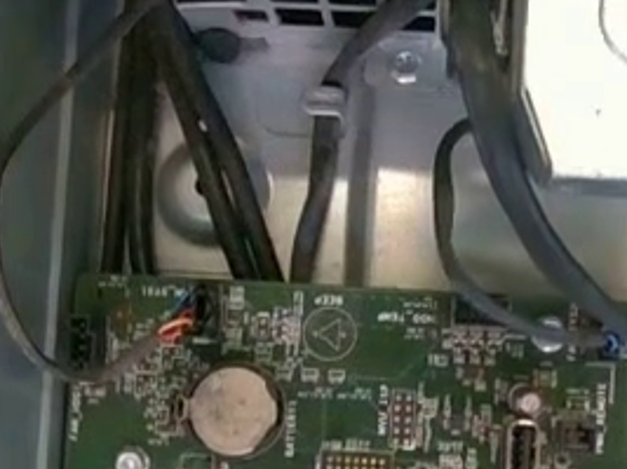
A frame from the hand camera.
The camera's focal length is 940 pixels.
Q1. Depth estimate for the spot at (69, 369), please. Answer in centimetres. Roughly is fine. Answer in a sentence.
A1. Along the camera's viewing axis, the spot at (69, 369) is 20 centimetres out.

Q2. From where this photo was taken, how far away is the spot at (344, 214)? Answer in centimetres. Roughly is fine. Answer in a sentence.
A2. From the lens, the spot at (344, 214) is about 23 centimetres away.

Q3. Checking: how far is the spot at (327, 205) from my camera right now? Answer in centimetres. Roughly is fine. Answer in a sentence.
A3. The distance between the lens and the spot at (327, 205) is 23 centimetres.

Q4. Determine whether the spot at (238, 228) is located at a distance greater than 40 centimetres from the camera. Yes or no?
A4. No

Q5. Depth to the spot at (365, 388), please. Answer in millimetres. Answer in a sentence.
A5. The camera is separated from the spot at (365, 388) by 212 millimetres.

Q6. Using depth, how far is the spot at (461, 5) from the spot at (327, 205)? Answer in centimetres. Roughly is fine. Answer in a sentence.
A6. Measured point to point, the spot at (461, 5) and the spot at (327, 205) are 9 centimetres apart.

